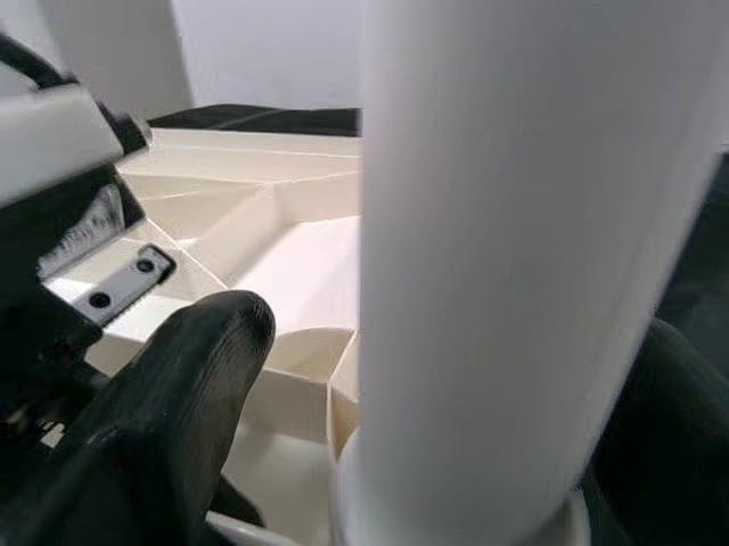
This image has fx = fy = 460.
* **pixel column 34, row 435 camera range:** 11.5 cm
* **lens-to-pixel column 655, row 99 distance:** 3.9 cm
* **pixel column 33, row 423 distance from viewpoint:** 11.5 cm
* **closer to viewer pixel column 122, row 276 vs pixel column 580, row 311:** pixel column 580, row 311
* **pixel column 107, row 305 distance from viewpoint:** 13.4 cm
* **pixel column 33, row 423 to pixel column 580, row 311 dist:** 12.8 cm
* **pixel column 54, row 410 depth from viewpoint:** 11.8 cm
